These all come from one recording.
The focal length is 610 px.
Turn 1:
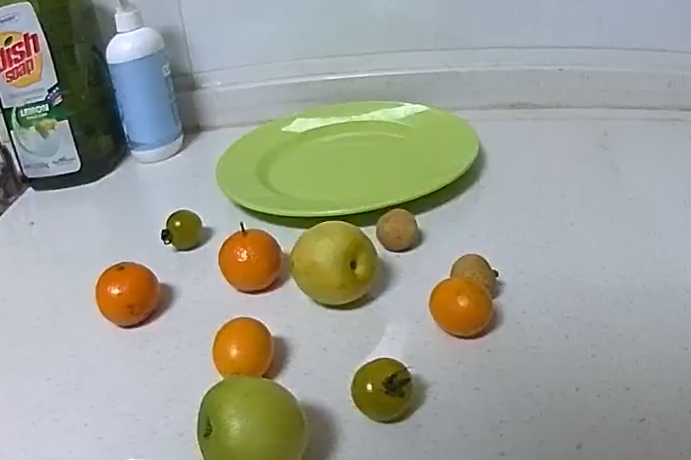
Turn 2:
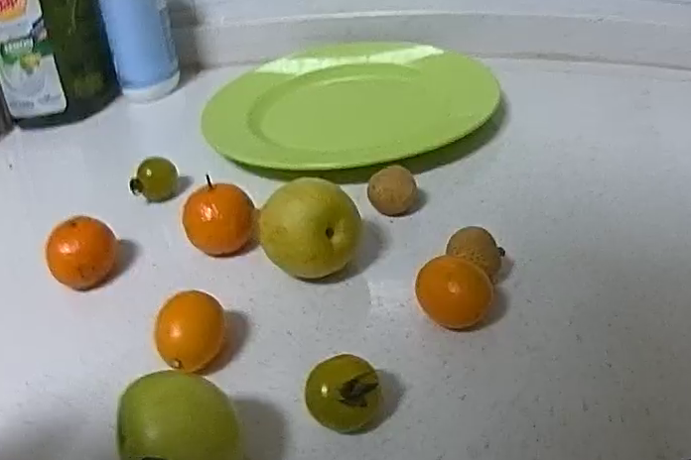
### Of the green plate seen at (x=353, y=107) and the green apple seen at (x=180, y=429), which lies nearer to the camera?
The green apple

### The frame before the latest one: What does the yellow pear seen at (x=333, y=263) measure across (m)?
0.053 m

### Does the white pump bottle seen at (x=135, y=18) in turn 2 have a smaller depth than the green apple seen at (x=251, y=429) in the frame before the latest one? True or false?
False

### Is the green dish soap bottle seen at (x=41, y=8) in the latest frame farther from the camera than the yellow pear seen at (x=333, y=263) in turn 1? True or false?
True

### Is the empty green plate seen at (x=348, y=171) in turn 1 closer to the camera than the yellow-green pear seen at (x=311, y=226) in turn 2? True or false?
False

